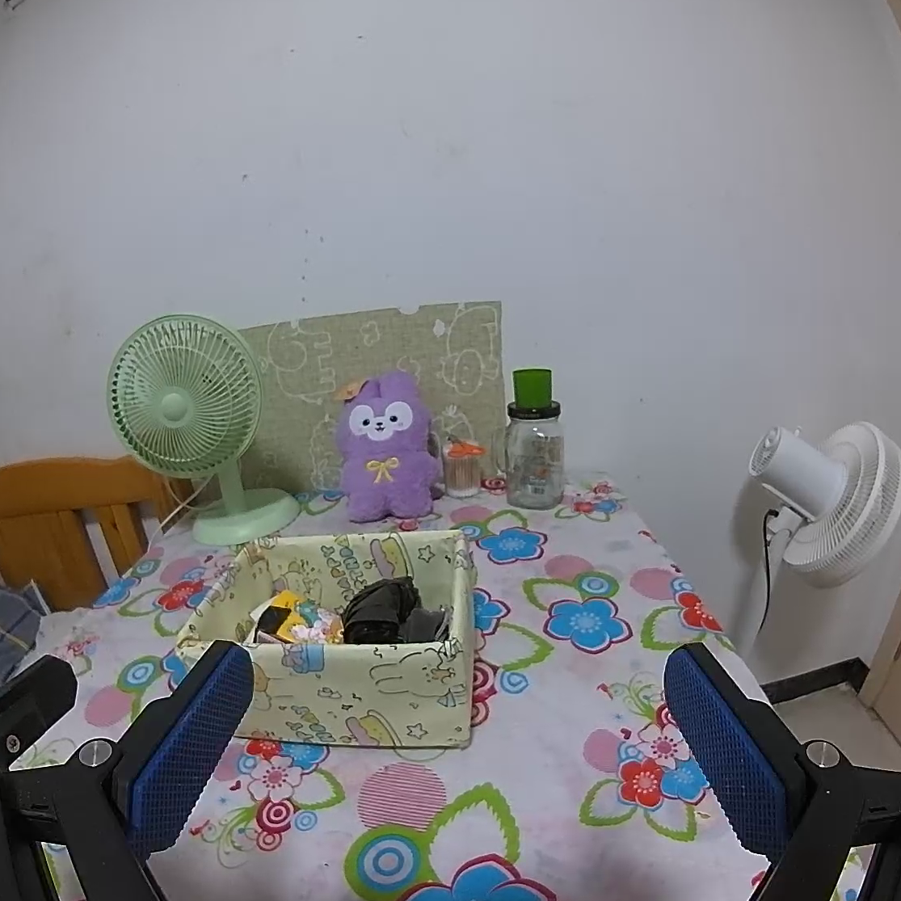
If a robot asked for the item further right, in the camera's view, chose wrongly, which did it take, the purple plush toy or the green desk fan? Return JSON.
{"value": "the green desk fan"}

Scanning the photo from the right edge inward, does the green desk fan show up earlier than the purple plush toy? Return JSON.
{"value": "no"}

